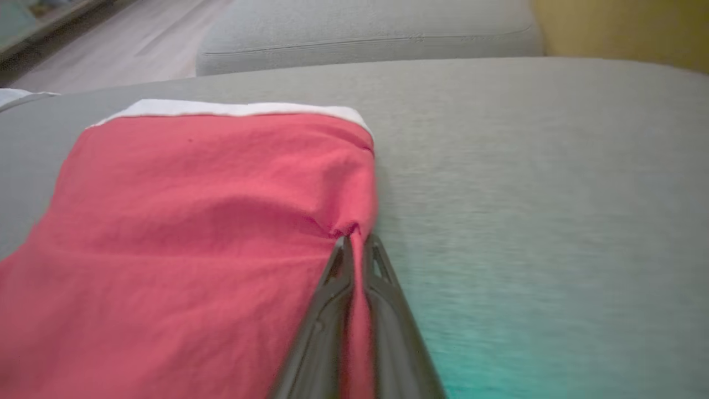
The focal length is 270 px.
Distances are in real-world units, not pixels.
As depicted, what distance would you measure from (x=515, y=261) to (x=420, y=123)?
111 mm

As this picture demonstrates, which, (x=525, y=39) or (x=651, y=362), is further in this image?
(x=525, y=39)

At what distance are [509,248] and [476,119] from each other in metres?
0.103

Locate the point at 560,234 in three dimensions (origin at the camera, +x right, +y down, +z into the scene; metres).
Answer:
(0.097, 0.006, 0.127)

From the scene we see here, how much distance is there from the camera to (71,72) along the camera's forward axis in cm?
144.0

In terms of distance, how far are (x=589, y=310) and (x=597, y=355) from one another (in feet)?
0.057

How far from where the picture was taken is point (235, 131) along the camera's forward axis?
0.144 meters

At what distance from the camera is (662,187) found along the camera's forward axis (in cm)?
14.0

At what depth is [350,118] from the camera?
15.0cm

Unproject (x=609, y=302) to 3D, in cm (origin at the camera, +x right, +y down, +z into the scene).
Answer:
(10.3, 3.3, 10.7)

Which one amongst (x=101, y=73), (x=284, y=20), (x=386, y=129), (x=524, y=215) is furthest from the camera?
(x=101, y=73)

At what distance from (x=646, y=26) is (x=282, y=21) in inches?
18.64

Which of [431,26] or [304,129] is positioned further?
[431,26]

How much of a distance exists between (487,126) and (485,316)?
5.09 inches

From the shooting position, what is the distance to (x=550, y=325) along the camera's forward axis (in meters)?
0.104

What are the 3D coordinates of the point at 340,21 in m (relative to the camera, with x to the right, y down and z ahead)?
(-0.021, -0.300, 0.403)

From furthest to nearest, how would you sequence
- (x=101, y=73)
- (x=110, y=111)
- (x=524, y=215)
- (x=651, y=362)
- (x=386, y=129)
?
1. (x=101, y=73)
2. (x=110, y=111)
3. (x=386, y=129)
4. (x=524, y=215)
5. (x=651, y=362)

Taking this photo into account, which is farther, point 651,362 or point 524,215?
point 524,215

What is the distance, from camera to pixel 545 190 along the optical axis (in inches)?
5.64

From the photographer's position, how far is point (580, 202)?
0.137 meters

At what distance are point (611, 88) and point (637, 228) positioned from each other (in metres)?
0.145

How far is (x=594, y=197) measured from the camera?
5.46 inches

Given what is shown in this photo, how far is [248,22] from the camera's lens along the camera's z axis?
1.464 ft
